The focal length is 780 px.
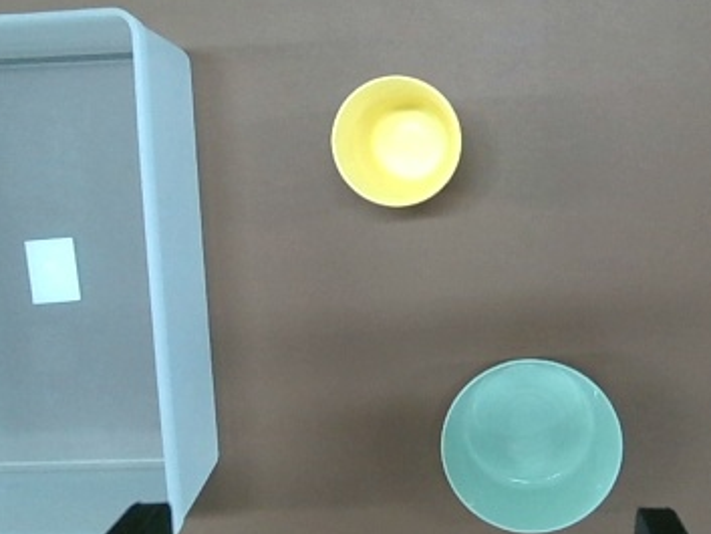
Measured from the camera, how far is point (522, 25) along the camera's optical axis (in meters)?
0.51

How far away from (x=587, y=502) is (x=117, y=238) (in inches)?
14.71

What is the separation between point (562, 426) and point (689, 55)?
10.81 inches

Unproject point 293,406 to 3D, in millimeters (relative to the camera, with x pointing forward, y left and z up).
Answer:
(580, 43, -99)

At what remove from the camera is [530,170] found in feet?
1.73

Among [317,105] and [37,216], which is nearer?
[317,105]

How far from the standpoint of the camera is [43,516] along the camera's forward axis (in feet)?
1.80

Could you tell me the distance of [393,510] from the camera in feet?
1.90

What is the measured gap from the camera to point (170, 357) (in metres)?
0.49

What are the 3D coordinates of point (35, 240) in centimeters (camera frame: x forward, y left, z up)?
(58.9, 22.6, 2.0)

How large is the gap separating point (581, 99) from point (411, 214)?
0.14m

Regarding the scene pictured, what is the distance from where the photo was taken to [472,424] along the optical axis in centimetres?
56.3

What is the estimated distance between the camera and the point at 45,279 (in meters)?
0.59

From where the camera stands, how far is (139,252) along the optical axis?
1.900 ft

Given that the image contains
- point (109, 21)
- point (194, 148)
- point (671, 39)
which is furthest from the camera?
point (194, 148)

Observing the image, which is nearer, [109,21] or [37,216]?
[109,21]

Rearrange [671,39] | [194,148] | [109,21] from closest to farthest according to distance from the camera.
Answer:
[109,21], [671,39], [194,148]

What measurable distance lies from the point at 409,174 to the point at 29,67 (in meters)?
0.28

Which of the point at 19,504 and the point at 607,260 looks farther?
the point at 19,504

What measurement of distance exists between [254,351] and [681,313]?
0.30 meters

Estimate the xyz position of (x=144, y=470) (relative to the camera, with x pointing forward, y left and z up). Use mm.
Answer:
(601, 152, -147)

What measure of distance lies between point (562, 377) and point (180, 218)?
0.928ft

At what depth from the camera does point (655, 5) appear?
0.50 meters
